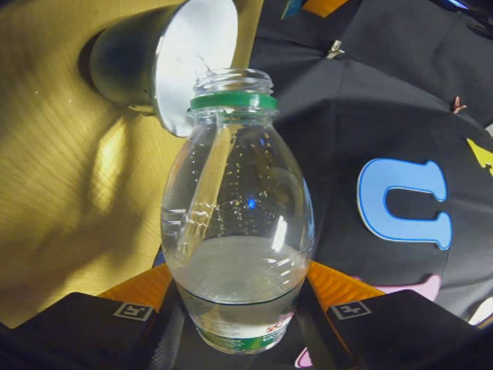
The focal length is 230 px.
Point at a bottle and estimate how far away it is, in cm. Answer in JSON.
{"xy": [236, 201], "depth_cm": 7.7}
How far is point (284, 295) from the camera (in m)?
0.083
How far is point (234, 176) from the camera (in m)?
0.078
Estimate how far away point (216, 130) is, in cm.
8.1
